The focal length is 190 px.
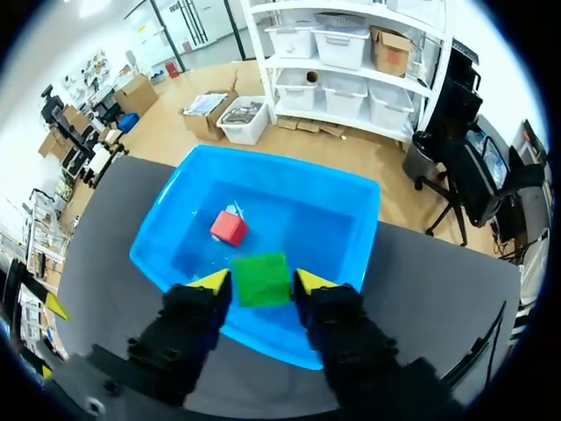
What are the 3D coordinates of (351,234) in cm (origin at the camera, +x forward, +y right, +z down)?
(19.7, 9.2, 3.4)

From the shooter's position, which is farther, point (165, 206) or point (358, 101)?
point (358, 101)

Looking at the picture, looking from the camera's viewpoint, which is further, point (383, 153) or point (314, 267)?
point (383, 153)

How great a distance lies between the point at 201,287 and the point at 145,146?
6.862 feet

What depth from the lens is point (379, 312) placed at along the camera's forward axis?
152mm

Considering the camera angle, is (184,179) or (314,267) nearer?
(314,267)

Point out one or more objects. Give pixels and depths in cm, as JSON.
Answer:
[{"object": "blue box", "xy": [365, 229], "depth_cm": 13.2}, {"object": "green cube", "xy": [260, 277], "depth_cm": 9.7}, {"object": "red cube", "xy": [227, 227], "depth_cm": 19.9}]

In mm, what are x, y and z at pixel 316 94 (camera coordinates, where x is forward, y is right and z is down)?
(1106, 327, -777)

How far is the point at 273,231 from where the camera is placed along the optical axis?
21.9cm

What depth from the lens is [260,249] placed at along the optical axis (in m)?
0.212

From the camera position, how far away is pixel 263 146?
132.5 cm

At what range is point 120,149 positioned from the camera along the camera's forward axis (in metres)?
1.613

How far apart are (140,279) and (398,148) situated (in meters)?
1.537

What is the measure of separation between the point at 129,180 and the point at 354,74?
1.106 m

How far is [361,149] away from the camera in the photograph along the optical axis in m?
1.144

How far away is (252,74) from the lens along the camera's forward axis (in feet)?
6.211

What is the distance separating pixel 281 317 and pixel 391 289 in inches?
5.00

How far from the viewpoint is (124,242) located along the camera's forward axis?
0.835 feet
